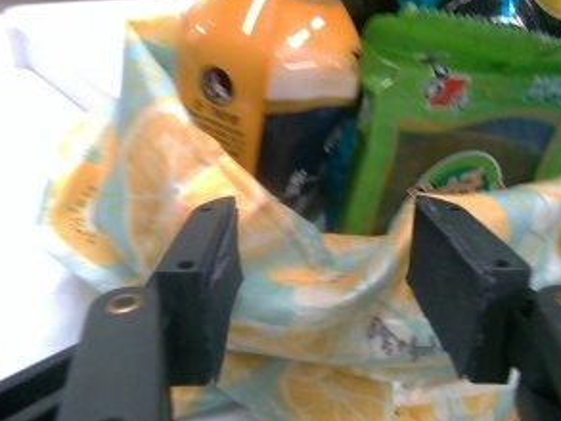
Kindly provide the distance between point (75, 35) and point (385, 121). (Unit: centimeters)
They're about 36.8 cm apart.

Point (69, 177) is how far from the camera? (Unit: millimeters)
Around 159 mm.

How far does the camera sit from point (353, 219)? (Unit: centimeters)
Estimated at 14.6 cm.

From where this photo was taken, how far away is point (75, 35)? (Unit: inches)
Roughly 15.1 in.

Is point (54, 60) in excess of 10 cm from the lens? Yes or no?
yes

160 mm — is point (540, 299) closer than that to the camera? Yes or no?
yes

